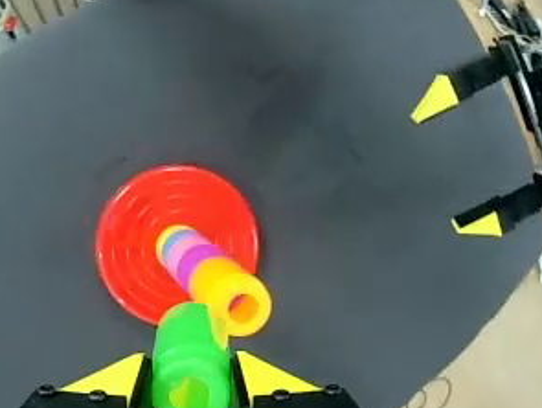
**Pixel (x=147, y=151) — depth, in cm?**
39 cm.

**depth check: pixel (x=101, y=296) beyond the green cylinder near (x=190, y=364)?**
Yes.

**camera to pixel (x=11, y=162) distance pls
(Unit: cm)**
35 cm.

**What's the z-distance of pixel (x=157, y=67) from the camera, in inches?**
16 in.

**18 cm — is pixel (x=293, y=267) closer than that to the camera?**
No.

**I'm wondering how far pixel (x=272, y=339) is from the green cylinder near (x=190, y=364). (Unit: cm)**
35 cm.

